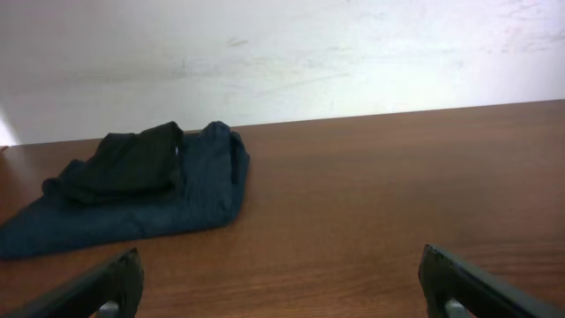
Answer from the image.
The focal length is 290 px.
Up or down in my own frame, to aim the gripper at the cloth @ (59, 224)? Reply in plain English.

In the gripper's own frame, pointing straight at the cloth @ (59, 224) requires the gripper to move down.

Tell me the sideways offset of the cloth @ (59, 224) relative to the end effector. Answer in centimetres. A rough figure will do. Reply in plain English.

The left/right displacement of the cloth @ (59, 224) relative to the tool tip is 25 centimetres left.

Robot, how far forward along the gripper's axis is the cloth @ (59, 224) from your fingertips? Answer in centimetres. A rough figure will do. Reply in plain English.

Measured along the approach axis, the fingertips are short of the cloth @ (59, 224) by 18 centimetres.

